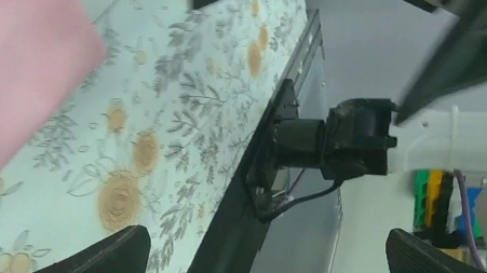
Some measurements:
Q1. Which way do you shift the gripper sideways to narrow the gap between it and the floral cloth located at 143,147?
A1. Left.

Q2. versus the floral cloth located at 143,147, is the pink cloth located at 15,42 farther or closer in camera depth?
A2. Closer.

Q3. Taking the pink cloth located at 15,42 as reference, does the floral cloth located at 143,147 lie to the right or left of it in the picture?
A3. Right.

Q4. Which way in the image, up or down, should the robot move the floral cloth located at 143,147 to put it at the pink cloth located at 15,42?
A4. Up.

